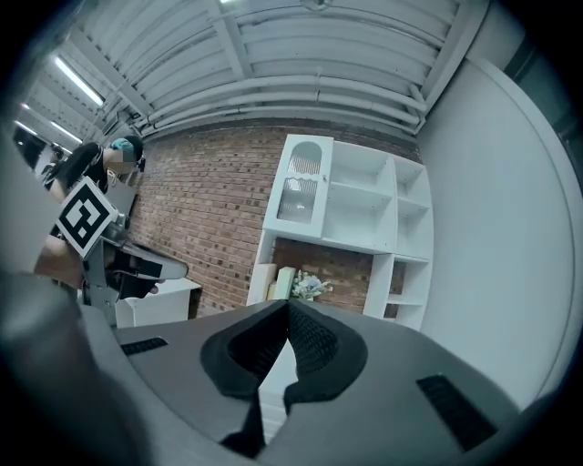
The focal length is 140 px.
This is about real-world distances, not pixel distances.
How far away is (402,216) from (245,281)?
4.060 ft

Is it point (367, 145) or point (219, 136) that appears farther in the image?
point (219, 136)

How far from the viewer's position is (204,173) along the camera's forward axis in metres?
1.198

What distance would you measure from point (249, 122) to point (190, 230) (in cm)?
132.1

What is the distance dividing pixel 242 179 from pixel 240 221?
1.255 ft

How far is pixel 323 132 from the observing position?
116.2 centimetres

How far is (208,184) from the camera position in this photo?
116.4cm

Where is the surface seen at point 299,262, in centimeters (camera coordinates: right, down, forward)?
(6.5, 22.4, 95.1)

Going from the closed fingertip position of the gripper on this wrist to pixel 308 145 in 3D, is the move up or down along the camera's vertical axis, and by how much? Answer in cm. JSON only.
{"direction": "up", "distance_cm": 58.7}

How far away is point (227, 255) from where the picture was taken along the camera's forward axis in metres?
1.014

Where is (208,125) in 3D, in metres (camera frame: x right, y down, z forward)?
(-1.071, -1.386, 1.381)

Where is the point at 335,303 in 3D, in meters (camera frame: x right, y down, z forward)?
(0.319, 0.509, 0.870)

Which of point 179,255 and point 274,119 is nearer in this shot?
point 179,255

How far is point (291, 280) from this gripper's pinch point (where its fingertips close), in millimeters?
576

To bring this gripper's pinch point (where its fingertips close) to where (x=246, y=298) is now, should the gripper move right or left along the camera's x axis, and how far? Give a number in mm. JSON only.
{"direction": "left", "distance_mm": 317}

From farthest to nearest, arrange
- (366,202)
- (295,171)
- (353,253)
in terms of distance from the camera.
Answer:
(353,253)
(366,202)
(295,171)

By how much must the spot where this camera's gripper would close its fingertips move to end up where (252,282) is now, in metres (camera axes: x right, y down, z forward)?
(-0.179, 0.207, 0.547)

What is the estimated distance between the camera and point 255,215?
1056 mm

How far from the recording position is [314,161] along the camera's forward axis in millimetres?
745

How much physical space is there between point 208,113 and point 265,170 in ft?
3.824

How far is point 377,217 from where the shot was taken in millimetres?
830

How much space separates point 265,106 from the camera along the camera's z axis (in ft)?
3.631

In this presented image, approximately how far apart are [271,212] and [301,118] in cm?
124.2

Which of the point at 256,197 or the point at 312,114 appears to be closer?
the point at 256,197

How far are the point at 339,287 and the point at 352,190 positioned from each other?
2.115ft

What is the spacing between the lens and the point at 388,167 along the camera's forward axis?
742mm

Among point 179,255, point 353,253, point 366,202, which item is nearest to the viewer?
point 366,202
